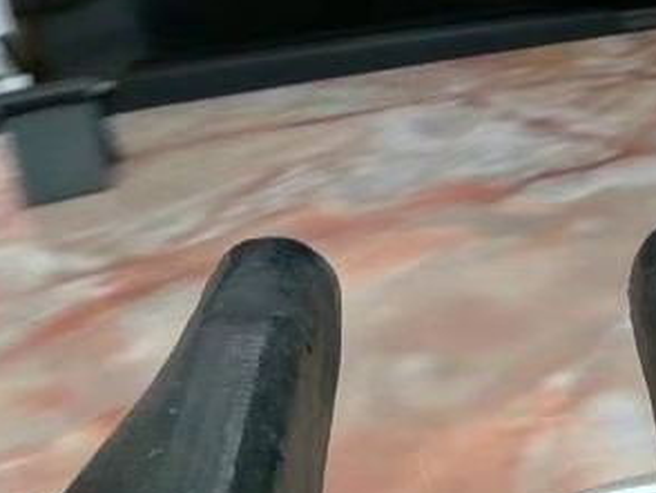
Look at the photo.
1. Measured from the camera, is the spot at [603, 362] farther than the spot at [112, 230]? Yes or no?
No
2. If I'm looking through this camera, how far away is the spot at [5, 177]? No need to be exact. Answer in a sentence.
The distance between the lens and the spot at [5, 177] is 77 centimetres.
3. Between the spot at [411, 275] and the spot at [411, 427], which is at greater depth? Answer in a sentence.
For the spot at [411, 275] versus the spot at [411, 427], the deeper object is the spot at [411, 275].
